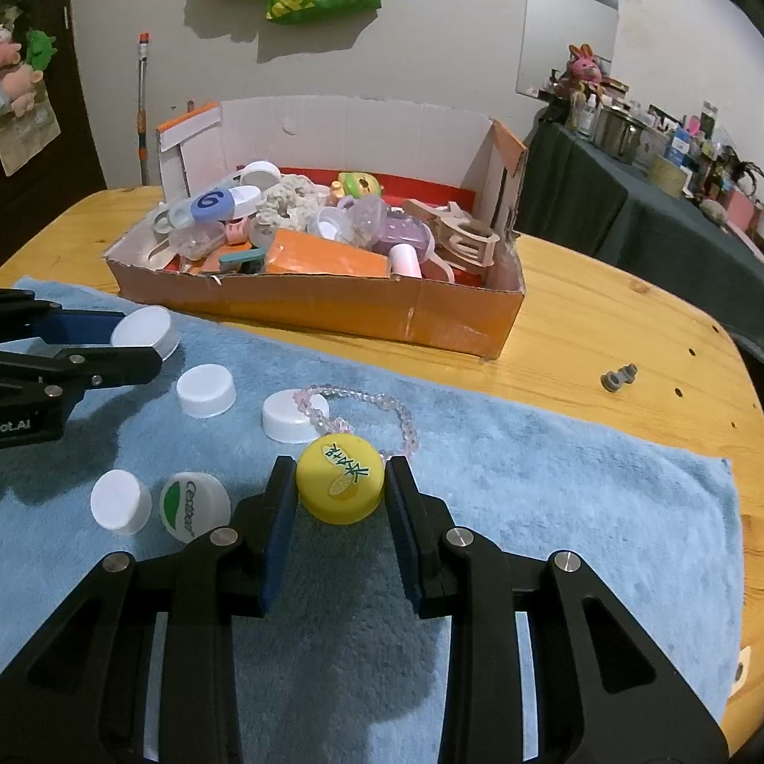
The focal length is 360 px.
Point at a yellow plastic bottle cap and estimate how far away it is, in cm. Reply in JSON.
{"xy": [339, 473], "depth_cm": 11.3}
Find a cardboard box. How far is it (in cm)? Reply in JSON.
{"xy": [441, 155], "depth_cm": 29.4}
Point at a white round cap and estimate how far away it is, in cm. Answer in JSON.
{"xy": [205, 388], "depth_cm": 18.2}
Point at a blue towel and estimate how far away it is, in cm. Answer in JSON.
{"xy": [339, 674], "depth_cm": 10.7}
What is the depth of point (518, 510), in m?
0.150
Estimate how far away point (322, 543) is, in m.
0.144
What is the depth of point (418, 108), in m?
0.264
